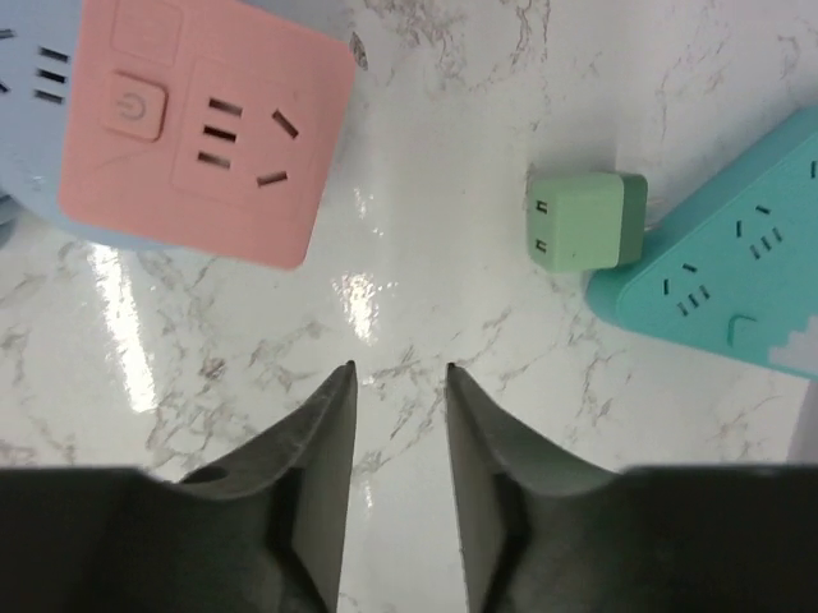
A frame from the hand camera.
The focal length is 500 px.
Query: Based on the photo, is the green adapter too wide to grip with fingers that open to 1.1 inches? Return a boolean.
Result: true
Query: To place the green adapter at the teal power strip, which direction across the image would it travel, left or right?
Result: right
Query: Across the image, toward the pink cube socket, which way does the teal power strip need to go? Left or right?
Result: left
Query: Relative to where the pink cube socket is in the frame, is the teal power strip up or down?
Result: down
Query: Compared with the pink cube socket, is the teal power strip farther from the camera or closer to it?
Result: farther
Query: depth check: moving the green adapter to the pink cube socket, does it go closer to the camera or farther from it?
Result: closer
